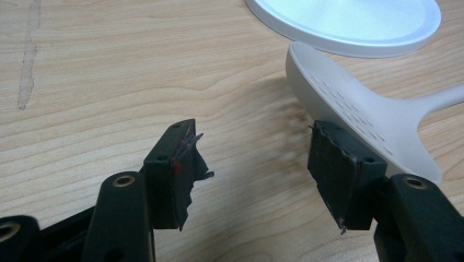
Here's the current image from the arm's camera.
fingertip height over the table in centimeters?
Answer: ~3.4 cm
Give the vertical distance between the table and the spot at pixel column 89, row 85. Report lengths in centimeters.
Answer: ~0.0 cm
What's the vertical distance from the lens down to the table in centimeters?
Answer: ~13.1 cm
